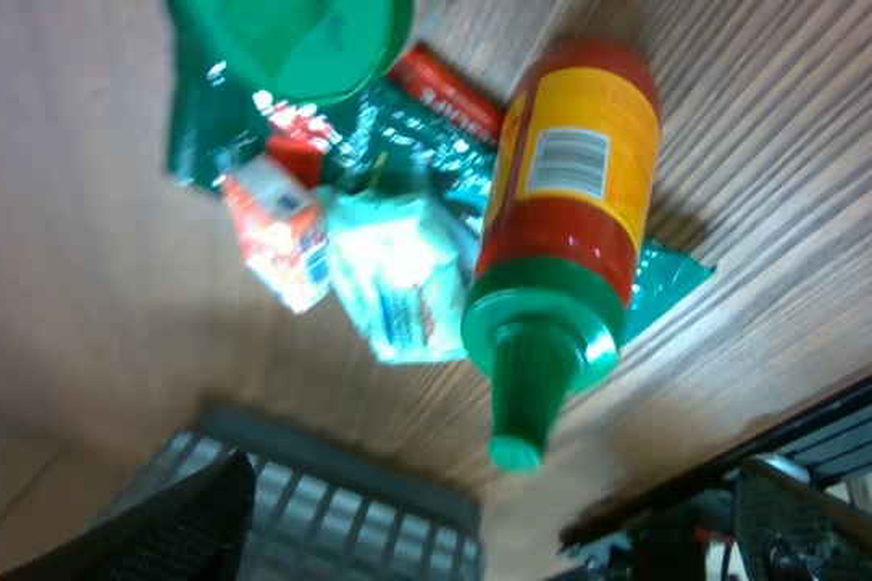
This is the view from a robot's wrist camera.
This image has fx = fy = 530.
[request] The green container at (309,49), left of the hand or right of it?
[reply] Left.
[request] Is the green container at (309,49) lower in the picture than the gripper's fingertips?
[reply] No.
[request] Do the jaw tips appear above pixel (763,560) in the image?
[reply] Yes.
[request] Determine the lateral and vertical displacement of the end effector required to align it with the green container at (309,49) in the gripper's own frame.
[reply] 5.7 cm left, 7.2 cm up.
